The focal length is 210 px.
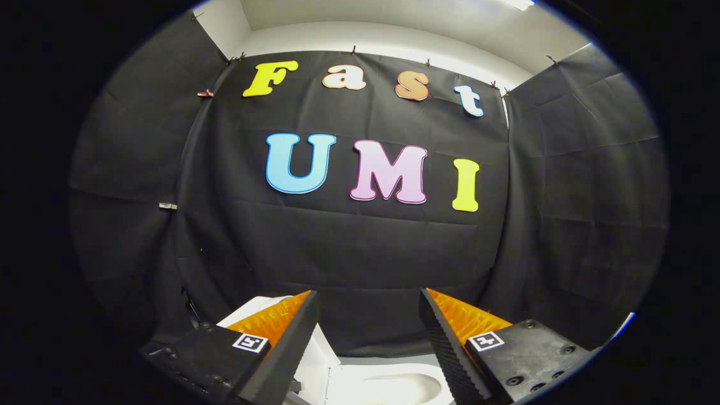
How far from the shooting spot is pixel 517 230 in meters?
0.962

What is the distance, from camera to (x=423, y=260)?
93.7cm

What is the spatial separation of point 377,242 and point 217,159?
0.901 m

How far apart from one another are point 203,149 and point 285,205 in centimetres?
59.5

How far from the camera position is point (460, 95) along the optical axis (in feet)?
3.467

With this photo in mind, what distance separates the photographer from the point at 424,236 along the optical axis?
0.946m

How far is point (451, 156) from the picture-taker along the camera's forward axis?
1025 mm

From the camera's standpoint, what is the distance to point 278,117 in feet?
2.931

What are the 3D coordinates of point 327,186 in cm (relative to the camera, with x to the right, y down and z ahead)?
(-14.2, -7.8, 90.1)

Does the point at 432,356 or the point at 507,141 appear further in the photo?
the point at 507,141

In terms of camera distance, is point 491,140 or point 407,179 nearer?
point 407,179

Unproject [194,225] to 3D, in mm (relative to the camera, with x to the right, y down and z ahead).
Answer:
(-822, 122, 778)

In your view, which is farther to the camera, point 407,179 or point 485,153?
point 485,153

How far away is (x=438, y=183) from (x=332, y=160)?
540 millimetres

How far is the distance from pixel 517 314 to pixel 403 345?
723mm

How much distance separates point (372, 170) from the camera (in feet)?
3.098

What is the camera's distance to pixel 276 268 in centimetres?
83.7

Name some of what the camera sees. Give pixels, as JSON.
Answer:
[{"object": "raised lid", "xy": [323, 351]}, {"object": "white toilet", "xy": [379, 393]}]
